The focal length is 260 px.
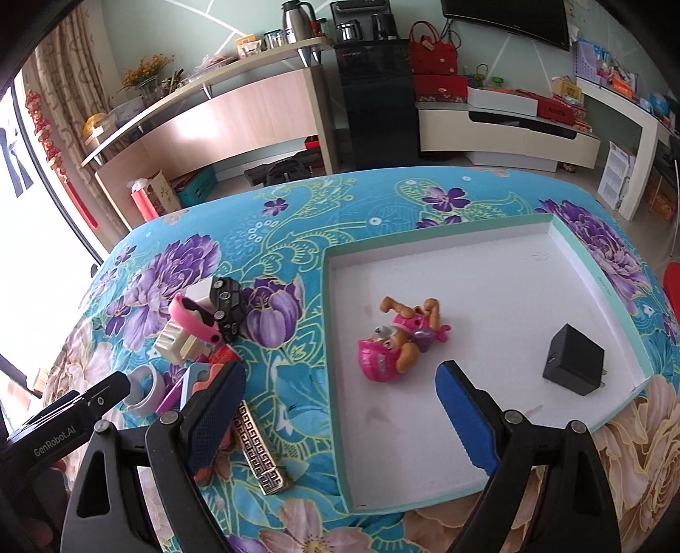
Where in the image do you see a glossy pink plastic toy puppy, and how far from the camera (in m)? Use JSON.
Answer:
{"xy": [392, 344], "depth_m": 0.175}

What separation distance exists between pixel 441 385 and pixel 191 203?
1.677 meters

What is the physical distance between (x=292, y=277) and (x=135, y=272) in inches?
12.70

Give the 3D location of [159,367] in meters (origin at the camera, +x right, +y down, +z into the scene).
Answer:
(-0.201, 0.084, 0.234)

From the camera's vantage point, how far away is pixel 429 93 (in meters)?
1.006

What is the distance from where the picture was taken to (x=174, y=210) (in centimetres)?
125.7

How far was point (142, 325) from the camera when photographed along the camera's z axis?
281 mm

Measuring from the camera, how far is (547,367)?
0.507 feet

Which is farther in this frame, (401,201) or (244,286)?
(401,201)

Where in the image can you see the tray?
(565, 238)

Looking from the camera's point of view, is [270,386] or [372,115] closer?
[270,386]

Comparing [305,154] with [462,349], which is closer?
[462,349]

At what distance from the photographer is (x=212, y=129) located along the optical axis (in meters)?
1.147

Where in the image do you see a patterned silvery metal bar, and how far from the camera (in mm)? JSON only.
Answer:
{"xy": [259, 455], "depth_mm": 158}

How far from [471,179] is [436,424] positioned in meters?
0.346

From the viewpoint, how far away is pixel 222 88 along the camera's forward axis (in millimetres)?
1081

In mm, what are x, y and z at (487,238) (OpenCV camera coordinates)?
(168, -61, 256)

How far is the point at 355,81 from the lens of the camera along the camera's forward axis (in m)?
0.856

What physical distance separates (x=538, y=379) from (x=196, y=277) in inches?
15.80

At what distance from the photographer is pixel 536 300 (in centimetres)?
20.2

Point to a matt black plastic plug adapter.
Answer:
[573,359]
